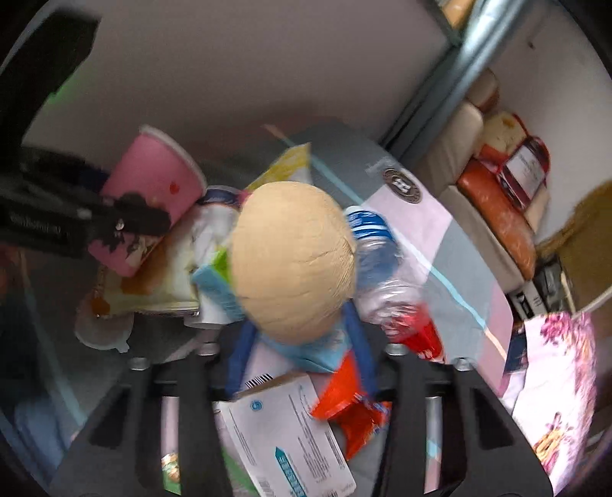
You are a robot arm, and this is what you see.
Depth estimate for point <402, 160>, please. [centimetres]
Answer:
Maybe 95.1 cm.
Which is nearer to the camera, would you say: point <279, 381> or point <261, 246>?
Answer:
That would be point <261, 246>.
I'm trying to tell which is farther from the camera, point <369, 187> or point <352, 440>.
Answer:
I think point <369, 187>.
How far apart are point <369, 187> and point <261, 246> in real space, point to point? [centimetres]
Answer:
Close to 27.2 cm.
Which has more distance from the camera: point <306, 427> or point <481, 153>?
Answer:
Point <481, 153> is further away.
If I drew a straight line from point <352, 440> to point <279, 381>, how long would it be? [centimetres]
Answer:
Roughly 8.0 cm in a straight line.
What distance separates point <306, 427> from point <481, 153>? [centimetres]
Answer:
Around 139.2 cm, point to point.
